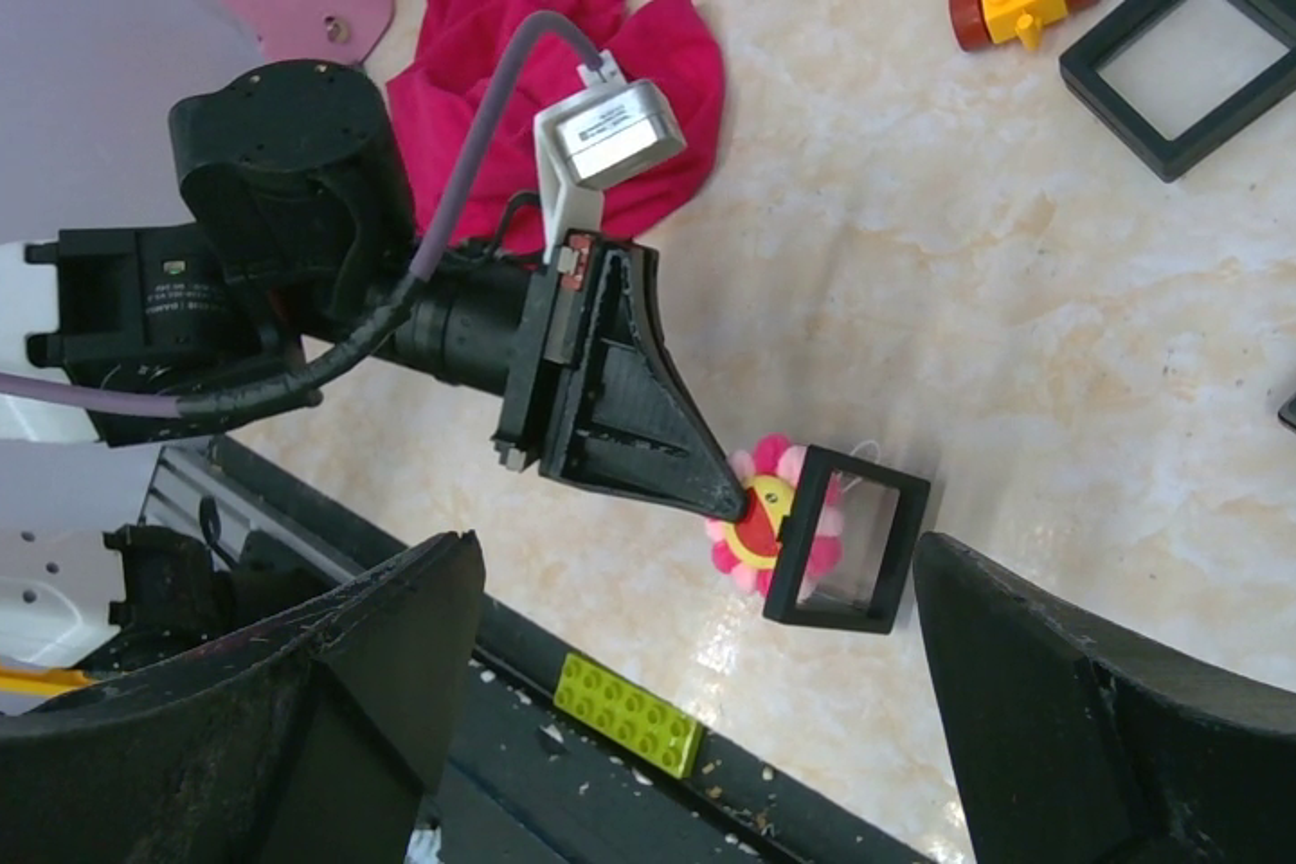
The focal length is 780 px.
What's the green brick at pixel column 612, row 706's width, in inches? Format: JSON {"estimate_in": 1.3}
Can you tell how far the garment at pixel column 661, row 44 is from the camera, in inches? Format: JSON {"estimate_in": 17.7}
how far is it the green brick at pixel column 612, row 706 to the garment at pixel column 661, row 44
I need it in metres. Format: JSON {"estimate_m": 0.377}
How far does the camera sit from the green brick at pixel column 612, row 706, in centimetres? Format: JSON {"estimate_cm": 42.7}
